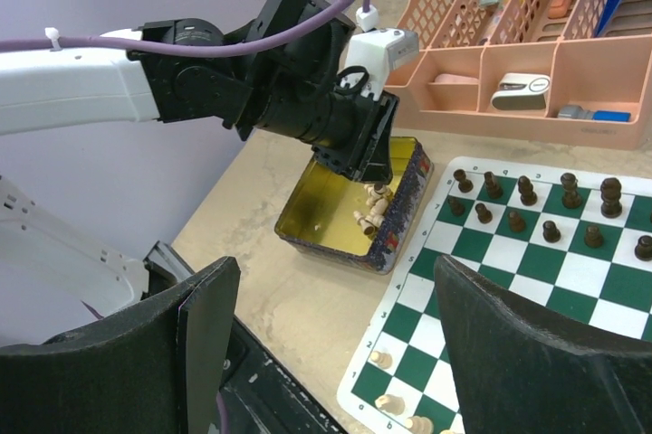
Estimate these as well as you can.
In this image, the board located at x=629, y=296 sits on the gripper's right.
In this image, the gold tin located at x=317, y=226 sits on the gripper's left.
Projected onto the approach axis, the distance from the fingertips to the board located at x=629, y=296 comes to 7.9 centimeters.
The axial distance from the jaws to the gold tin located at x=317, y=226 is 27.7 centimeters.
